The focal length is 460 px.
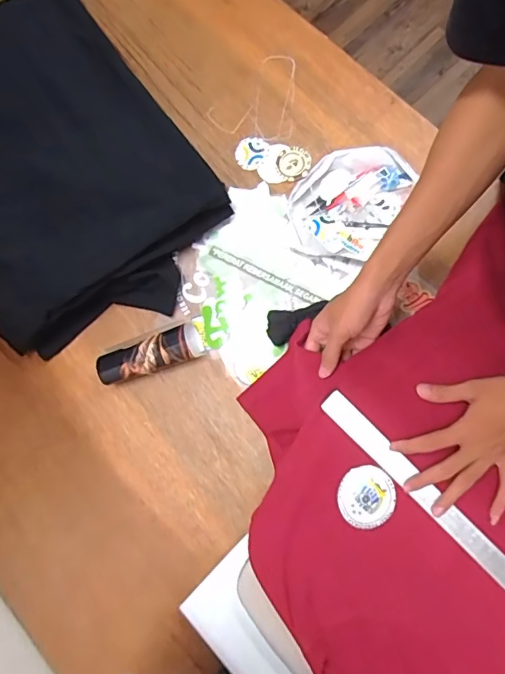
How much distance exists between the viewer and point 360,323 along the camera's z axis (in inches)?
19.86

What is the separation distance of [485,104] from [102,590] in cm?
75.0

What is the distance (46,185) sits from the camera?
680mm

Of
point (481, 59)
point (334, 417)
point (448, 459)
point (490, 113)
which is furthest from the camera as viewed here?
point (334, 417)

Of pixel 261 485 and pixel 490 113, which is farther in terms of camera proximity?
pixel 261 485

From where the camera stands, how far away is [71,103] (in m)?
0.66

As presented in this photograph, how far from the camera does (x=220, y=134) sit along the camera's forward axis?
717mm

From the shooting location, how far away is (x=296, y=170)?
27.00 inches

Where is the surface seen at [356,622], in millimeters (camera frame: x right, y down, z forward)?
(115, 295, 516)

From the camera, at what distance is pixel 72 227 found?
27.13 inches

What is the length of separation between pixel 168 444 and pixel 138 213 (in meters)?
0.32

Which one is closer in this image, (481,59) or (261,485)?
(481,59)

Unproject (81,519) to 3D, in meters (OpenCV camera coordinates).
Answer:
(-0.223, 0.241, 0.716)

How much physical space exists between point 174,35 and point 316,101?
27.4 cm

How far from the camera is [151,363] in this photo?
66.6 cm

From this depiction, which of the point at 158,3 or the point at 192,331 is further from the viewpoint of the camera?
the point at 158,3

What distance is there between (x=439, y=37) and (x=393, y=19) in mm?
179

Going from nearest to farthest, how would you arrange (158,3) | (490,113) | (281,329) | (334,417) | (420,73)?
(490,113)
(334,417)
(281,329)
(158,3)
(420,73)

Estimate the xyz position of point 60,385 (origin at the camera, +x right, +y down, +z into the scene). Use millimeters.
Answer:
(-265, 61, 727)

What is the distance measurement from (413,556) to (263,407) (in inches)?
10.04

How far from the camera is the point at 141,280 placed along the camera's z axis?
69.2 cm

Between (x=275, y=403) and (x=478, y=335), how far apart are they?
28.0 centimetres

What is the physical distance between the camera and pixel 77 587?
0.71 meters
